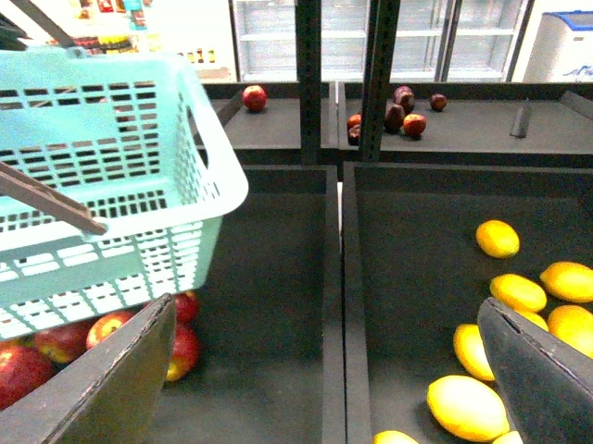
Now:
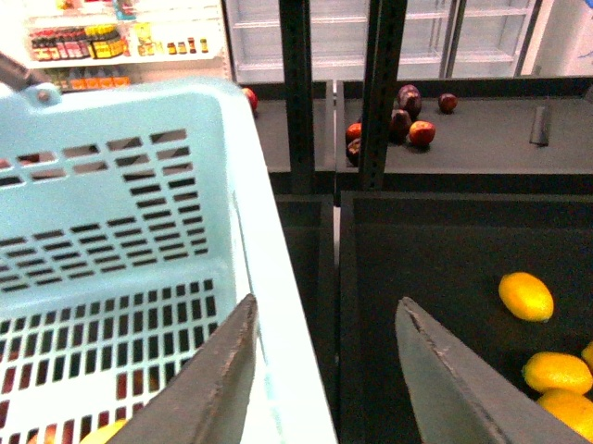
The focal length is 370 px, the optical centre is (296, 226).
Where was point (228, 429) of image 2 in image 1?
on the gripper
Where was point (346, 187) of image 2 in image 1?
[348, 159]
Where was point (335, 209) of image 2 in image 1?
[339, 181]
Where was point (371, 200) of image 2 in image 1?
[370, 168]
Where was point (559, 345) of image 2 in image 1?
[525, 276]
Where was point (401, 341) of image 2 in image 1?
on the gripper
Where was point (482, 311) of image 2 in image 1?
[463, 253]
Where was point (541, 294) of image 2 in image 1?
[510, 234]
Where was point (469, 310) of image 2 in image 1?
[452, 252]
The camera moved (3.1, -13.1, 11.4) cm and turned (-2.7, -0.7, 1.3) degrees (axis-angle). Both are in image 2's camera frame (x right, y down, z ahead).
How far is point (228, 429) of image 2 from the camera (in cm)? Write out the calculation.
Same point in image 1: it moves with the camera, so can't triangulate
Depth by eye ≈ 7.5 cm
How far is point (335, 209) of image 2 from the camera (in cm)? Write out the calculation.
Same point in image 1: (339, 181)
Lens distortion: small
With the camera's turn undone = (339, 181) rotated by (2.7, 0.7, -1.3) degrees = (343, 162)
Disparity in y = 162 - 209 = -47 px
Pixels from centre = 162 - 226 = -64 px
Depth = (focal length · move down - pixels from centre · move ahead) / disparity = (370 · (-13.1) - (-64) · 11.4) / (-47) = (-4847 - (-729.6)) / (-47) = -4117.4 / (-47) = 87.6 cm
